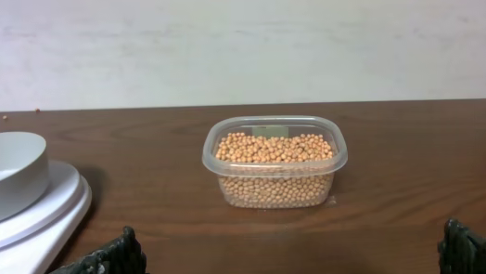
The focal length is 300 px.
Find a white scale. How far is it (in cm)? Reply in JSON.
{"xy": [30, 235], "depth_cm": 28.5}
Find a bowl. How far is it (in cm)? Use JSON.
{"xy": [19, 157], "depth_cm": 33.2}
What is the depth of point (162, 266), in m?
0.287
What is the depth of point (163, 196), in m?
0.375
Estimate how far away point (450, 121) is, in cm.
54.2
